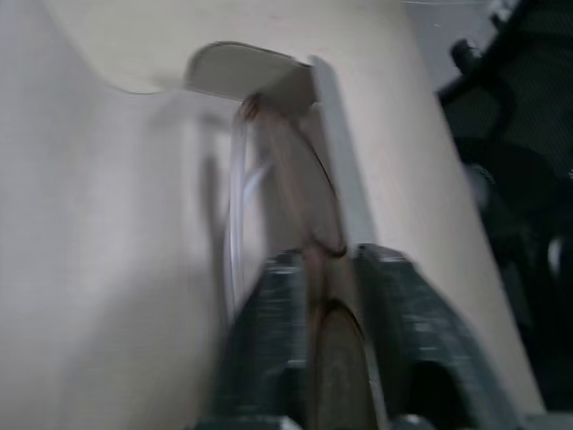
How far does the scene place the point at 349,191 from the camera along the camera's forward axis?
10.9 centimetres

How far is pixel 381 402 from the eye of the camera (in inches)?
2.70

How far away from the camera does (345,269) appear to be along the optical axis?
0.094 m

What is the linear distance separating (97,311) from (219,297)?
1.31 inches

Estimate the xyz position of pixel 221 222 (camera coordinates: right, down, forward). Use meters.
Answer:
(-0.022, 0.002, 0.128)

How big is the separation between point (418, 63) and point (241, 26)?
3.63 inches

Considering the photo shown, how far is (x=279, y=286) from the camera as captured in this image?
0.078 meters

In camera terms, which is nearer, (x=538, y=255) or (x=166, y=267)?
(x=166, y=267)

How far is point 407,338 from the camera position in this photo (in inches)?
2.51

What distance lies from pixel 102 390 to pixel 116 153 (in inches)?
2.78

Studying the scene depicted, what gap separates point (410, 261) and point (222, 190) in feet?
0.229

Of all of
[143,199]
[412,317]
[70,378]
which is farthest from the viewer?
[143,199]

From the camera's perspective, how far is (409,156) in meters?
0.167

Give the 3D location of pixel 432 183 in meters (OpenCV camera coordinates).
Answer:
(0.063, -0.014, 0.165)

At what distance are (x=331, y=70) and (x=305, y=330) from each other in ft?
0.304

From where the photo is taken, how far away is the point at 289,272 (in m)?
0.083

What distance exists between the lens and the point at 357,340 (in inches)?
3.18

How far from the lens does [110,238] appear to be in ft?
0.368

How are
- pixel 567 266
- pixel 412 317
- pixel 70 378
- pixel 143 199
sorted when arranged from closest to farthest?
1. pixel 412 317
2. pixel 70 378
3. pixel 143 199
4. pixel 567 266

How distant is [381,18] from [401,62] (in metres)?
0.030

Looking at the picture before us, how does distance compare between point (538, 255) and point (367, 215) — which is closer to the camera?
point (367, 215)

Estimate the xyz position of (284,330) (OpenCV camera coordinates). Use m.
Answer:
(0.000, 0.020, 0.066)
